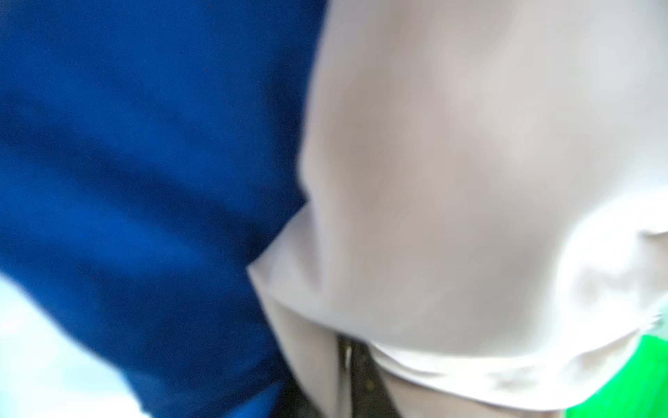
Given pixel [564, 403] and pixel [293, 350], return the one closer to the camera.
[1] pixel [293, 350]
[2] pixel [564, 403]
1
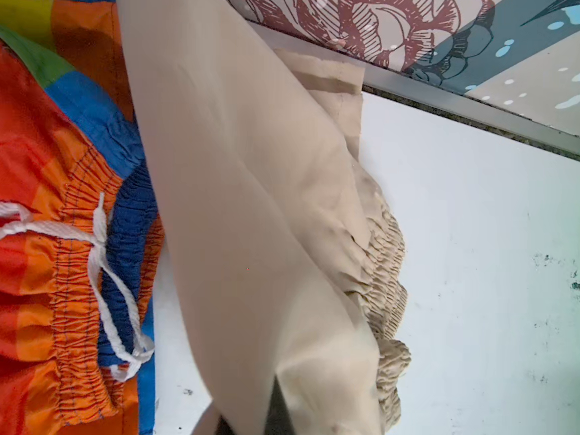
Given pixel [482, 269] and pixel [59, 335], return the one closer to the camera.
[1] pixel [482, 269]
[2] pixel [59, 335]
2
